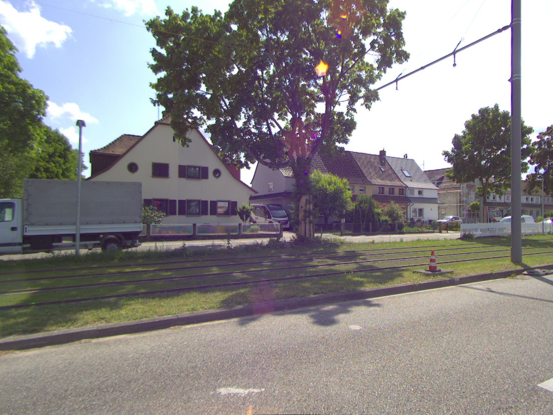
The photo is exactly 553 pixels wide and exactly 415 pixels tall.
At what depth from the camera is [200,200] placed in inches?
1147

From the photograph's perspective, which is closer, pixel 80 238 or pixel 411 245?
pixel 80 238

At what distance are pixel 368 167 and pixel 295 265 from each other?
1527 inches

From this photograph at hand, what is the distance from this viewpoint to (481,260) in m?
10.5

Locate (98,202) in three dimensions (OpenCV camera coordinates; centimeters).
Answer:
(-670, -17, 1327)

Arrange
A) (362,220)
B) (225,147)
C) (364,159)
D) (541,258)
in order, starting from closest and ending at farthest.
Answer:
(541,258) → (225,147) → (362,220) → (364,159)

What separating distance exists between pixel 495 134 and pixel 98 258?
83.5ft

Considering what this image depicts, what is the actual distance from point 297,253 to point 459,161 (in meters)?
18.0

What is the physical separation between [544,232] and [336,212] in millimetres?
18865

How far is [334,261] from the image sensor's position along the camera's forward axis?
1092cm

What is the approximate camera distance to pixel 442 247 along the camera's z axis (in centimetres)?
1559

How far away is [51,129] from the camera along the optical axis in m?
39.1

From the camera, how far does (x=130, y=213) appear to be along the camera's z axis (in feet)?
45.0

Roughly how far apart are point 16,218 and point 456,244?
18998 millimetres

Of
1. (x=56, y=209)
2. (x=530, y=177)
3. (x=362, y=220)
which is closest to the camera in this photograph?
(x=56, y=209)

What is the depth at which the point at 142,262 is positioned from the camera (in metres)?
11.0

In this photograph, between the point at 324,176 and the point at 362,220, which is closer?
the point at 362,220

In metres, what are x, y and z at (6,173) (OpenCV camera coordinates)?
(-14.04, -1.68, 18.56)

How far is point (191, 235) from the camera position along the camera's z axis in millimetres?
22725

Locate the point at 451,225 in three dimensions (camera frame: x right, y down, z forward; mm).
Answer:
(19899, 1959, 37633)

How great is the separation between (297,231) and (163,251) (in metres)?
7.48

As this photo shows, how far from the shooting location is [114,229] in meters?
13.4

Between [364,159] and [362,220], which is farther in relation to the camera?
[364,159]
